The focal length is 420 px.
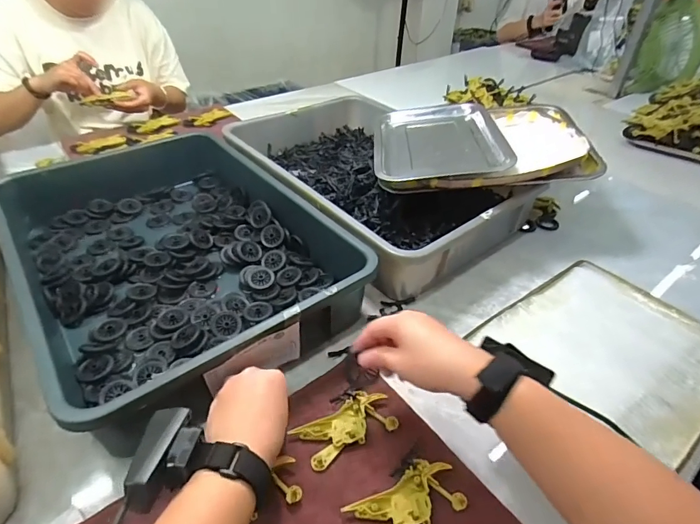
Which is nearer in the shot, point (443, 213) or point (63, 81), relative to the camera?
point (443, 213)

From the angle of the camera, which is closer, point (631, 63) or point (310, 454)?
point (310, 454)

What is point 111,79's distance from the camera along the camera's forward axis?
3.500 feet

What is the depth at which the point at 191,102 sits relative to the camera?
1425 millimetres

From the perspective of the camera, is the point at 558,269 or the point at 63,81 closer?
the point at 558,269

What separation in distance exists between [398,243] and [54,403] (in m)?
0.45

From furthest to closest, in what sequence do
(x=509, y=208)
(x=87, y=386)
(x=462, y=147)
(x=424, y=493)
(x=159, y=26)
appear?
(x=159, y=26) > (x=462, y=147) > (x=509, y=208) > (x=87, y=386) > (x=424, y=493)

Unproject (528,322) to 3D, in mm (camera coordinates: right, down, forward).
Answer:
(234, 80, 546)

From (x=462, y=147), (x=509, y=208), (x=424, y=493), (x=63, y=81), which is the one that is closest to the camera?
(x=424, y=493)

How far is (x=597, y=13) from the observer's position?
144.5 centimetres

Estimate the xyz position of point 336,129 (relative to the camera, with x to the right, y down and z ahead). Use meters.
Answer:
(-0.030, -0.303, 0.952)

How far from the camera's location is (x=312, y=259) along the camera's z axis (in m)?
0.63

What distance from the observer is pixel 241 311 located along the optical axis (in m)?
0.55

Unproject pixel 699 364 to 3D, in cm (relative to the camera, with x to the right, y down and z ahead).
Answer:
(42.3, 12.4, 50.5)

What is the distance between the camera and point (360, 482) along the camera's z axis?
0.39 m

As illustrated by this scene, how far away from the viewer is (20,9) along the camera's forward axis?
0.96 meters

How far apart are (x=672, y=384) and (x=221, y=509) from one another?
1.667ft

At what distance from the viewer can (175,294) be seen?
57.9cm

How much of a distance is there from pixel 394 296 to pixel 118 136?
76.0cm

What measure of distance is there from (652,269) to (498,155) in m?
0.34

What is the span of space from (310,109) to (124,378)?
66.3 centimetres

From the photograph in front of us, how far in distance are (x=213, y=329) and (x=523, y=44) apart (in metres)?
1.88

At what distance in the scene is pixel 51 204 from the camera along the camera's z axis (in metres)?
0.68
